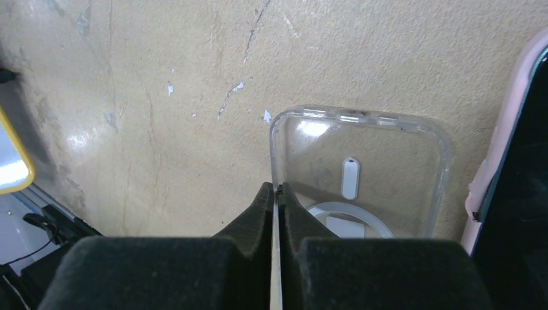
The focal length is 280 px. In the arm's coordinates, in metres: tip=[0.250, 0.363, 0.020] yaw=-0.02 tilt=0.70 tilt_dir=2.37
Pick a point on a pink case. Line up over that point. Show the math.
Pink case: pixel (531, 51)
Spot straight below the gripper: (284, 181)
Offset right in the image ≈ 0.085 m
Offset up in the image ≈ 0.072 m
Image right, in the arm's axes = (cos(yaw), sin(yaw)) = (cos(-0.02), sin(-0.02)) = (1.000, -0.020)
Image up, in the arm's axes = (-sin(yaw), cos(yaw)) = (0.020, 1.000)
Move = offset right * image right + offset up * image up = 0.085 * (1.000, -0.020) + 0.072 * (0.020, 1.000) = (0.086, 0.070) m
Target = tip + move = (0.250, 0.363) + (0.086, 0.070) = (0.336, 0.433) m
Distance to move = sqrt(0.086^2 + 0.070^2) = 0.111 m
Lined up already (within 0.02 m)? 0.111 >= 0.02, so no
